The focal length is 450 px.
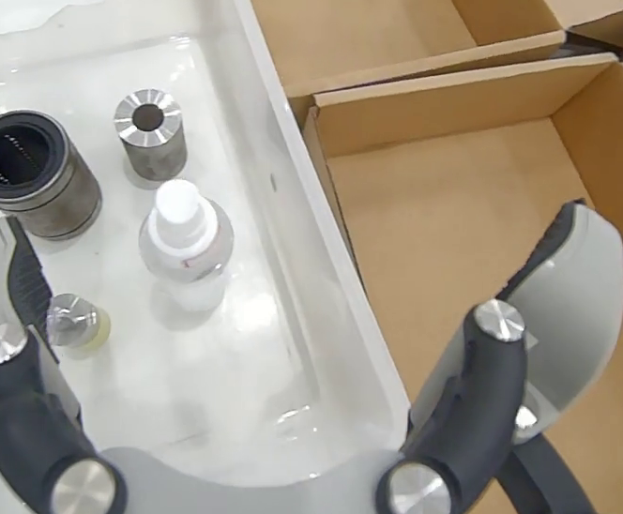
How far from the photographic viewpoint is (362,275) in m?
0.291

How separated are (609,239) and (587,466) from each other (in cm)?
25.7

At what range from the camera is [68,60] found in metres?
0.291

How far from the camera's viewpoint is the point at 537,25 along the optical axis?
0.298m

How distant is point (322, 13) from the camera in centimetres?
33.5

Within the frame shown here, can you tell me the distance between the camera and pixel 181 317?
0.273 metres

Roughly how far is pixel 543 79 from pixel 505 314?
0.847ft

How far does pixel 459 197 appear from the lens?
31.6 centimetres

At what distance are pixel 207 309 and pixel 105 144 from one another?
13.0 centimetres

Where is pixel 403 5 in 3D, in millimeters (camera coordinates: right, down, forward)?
(76, -209, 350)

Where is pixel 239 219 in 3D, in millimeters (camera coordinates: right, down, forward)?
(-49, -25, 292)

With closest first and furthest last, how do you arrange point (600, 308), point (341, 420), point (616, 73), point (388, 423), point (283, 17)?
point (600, 308), point (388, 423), point (341, 420), point (616, 73), point (283, 17)

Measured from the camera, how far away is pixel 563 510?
0.275 ft

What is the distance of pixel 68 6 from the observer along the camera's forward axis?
25.1 cm

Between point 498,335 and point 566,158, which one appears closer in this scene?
point 498,335

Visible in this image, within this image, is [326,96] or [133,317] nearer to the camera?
[326,96]

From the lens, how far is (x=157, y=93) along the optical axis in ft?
0.809

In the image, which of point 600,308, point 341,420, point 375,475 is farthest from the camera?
point 341,420

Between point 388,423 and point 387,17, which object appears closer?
point 388,423

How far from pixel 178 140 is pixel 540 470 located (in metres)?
0.232

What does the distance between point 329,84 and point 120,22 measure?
160 millimetres

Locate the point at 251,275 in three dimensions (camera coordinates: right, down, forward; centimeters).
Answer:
(-3.9, 1.0, 28.7)

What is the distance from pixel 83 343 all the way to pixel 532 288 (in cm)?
22.5
